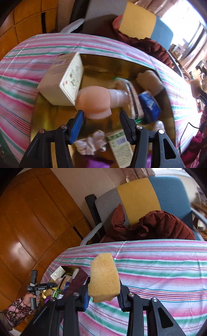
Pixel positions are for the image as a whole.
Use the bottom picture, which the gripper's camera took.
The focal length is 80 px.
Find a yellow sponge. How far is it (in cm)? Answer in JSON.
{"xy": [104, 277], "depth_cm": 9.6}
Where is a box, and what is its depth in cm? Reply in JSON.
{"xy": [77, 281], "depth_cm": 30.4}
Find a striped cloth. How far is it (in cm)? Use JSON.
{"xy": [161, 271], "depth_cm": 19.5}
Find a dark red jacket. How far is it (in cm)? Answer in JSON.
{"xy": [161, 226], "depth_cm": 34.1}
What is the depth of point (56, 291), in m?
0.325
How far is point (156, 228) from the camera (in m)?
0.386
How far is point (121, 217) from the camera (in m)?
0.715
